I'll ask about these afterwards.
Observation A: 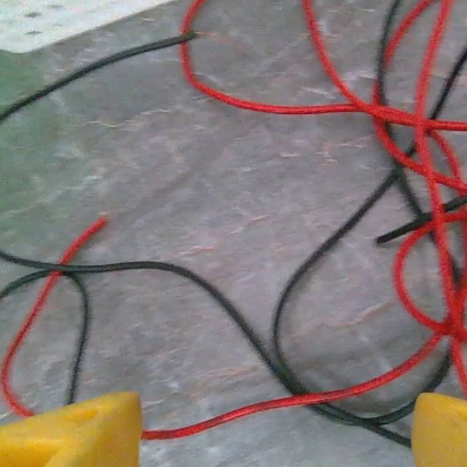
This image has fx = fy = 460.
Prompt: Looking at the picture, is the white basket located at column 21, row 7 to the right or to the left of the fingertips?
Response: left

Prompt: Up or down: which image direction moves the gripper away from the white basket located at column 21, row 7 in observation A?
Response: down

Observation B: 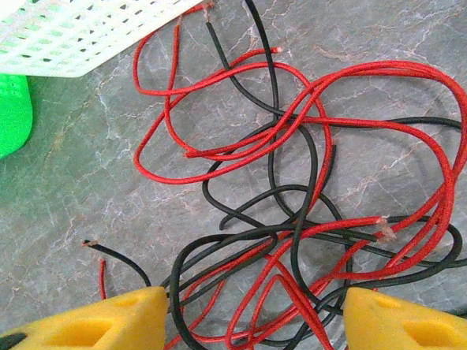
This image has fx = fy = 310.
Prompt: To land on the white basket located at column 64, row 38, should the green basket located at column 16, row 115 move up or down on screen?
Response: up

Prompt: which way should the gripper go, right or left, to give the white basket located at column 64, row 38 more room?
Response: right

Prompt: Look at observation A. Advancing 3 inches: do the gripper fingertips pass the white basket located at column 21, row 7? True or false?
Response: false

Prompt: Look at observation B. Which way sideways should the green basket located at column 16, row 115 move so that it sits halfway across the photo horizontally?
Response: right

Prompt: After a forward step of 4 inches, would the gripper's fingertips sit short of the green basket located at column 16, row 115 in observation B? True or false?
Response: true

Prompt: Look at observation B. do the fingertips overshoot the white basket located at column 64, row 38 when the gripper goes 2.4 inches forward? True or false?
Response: false

